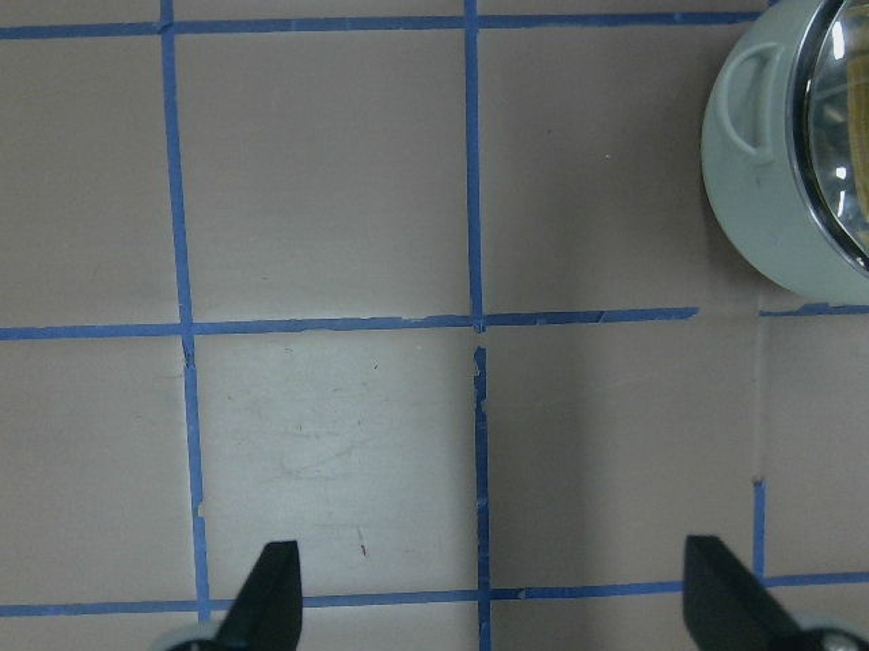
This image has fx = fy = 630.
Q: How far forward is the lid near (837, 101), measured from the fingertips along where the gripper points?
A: Approx. 0.233 metres.
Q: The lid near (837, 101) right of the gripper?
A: Yes.
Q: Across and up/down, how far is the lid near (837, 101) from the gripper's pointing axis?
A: 0.227 metres right / 0.170 metres up.
